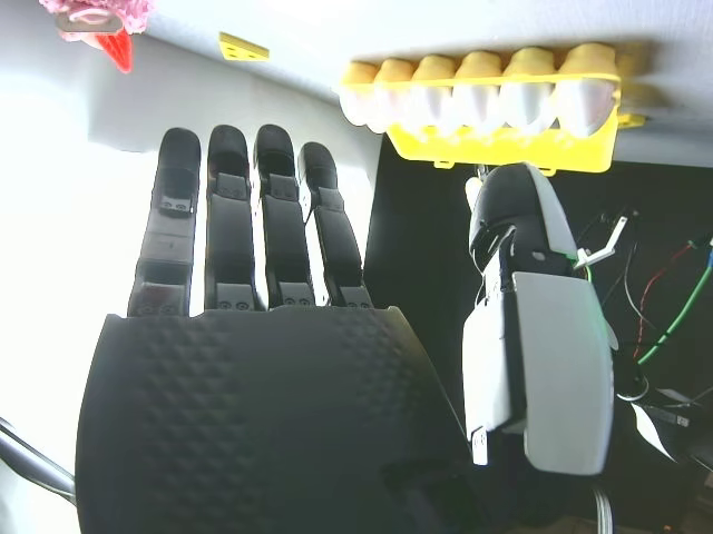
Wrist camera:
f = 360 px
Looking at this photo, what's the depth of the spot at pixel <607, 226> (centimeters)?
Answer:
About 75.6 cm.
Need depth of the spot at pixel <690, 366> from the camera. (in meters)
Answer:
Approximately 0.743 m.
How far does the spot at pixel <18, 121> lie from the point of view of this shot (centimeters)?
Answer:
Around 30.8 cm.
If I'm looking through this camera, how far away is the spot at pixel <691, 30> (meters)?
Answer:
Approximately 0.212 m.
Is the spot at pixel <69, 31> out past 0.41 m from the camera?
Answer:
nope
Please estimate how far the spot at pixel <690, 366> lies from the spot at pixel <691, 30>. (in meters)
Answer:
Somewhere around 0.821 m.
